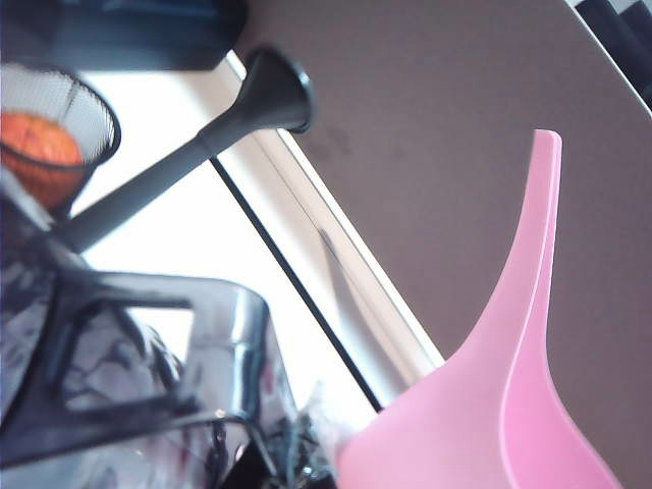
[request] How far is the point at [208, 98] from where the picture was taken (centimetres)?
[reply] The point at [208, 98] sits about 56.7 centimetres away.
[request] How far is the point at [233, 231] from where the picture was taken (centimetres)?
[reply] The point at [233, 231] sits about 48.7 centimetres away.
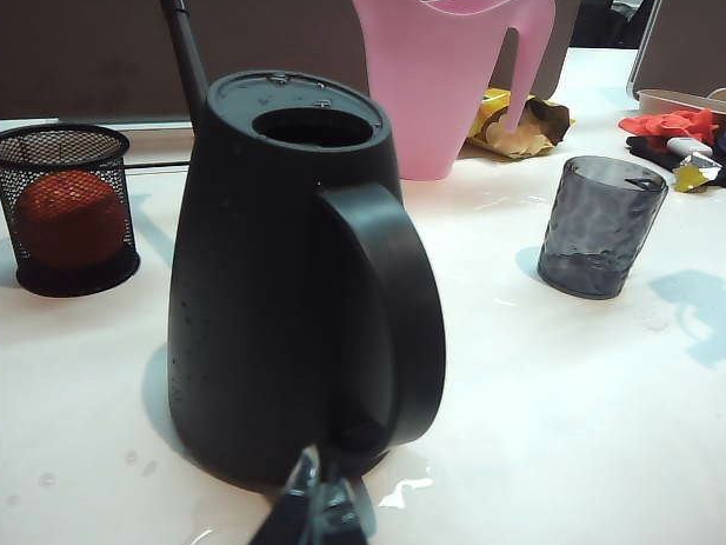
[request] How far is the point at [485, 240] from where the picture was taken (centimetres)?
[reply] The point at [485, 240] sits about 52.0 centimetres away.
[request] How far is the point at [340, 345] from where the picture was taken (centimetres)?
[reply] The point at [340, 345] sits about 22.7 centimetres away.
